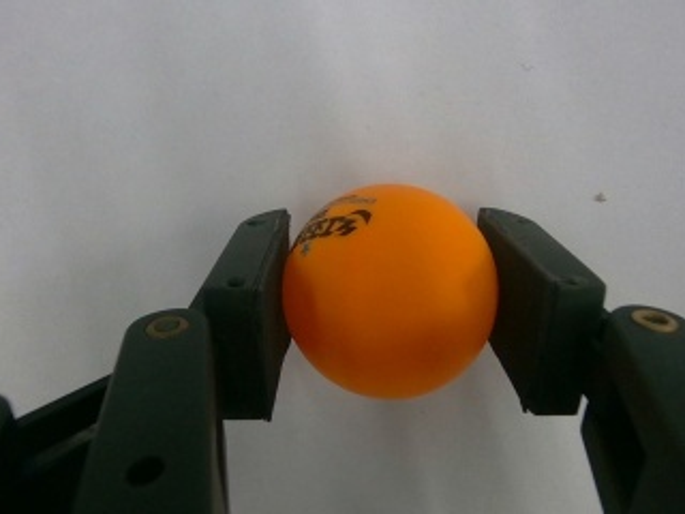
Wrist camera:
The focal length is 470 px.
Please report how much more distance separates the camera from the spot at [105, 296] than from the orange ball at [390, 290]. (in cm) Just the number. 3.5
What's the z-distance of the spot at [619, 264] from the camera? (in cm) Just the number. 10.4
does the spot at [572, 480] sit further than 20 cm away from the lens no
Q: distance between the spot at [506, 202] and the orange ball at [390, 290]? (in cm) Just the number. 4.6
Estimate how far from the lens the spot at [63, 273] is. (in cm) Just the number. 10.9
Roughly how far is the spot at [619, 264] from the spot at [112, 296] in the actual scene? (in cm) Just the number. 11.7
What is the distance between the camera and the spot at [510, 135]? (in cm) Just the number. 10.4
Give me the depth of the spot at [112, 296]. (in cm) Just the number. 10.9
